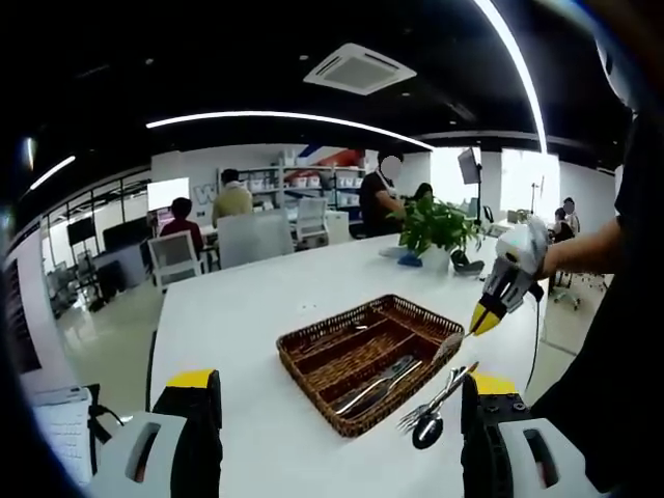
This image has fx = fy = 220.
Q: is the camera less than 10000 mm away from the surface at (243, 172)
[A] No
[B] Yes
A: B
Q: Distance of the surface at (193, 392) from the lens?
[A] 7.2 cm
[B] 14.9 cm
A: A
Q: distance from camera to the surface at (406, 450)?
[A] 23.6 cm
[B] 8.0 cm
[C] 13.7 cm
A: A
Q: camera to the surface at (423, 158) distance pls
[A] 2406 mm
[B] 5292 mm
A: B
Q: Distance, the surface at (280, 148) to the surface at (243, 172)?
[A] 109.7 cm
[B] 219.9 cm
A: A
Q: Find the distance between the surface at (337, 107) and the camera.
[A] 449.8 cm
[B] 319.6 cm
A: B
